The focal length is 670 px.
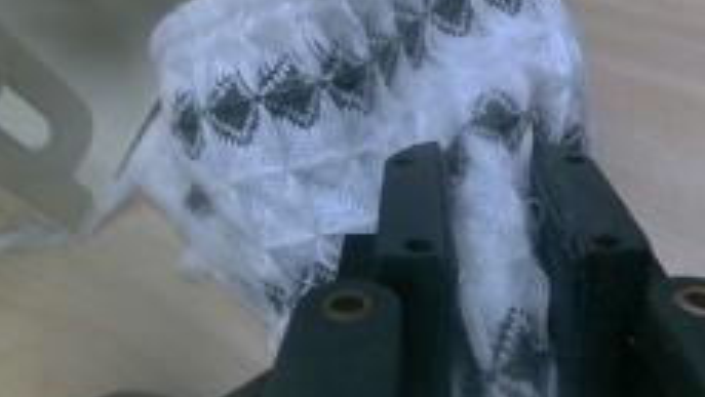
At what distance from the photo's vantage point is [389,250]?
7.8 centimetres

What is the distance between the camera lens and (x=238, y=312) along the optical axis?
13.1 centimetres

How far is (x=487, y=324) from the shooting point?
0.090m

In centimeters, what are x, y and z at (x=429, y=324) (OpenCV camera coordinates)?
(0.9, 1.5, 7.9)

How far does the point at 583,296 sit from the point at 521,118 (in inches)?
1.77

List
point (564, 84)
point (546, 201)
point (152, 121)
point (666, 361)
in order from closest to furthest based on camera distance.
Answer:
point (666, 361) < point (546, 201) < point (564, 84) < point (152, 121)

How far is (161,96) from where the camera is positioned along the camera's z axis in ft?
0.507

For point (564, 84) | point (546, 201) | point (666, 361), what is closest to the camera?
point (666, 361)

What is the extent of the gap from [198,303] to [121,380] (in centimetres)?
2.1

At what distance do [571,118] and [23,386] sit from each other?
0.399 feet

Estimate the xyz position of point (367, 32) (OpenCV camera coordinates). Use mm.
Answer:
(3, -35, 138)

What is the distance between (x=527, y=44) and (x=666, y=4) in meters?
0.049

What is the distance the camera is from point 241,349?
0.423 feet

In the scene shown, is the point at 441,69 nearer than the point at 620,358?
No

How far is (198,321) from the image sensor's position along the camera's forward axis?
14.1 cm

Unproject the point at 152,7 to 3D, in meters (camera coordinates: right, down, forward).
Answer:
(-0.053, -0.052, 0.184)

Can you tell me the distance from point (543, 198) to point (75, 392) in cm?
10.4

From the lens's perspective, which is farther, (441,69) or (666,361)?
(441,69)

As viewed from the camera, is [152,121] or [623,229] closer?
[623,229]

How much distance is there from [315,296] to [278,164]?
0.060 meters

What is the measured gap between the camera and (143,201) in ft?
0.513

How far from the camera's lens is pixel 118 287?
151mm

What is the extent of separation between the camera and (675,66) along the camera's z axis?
0.468ft
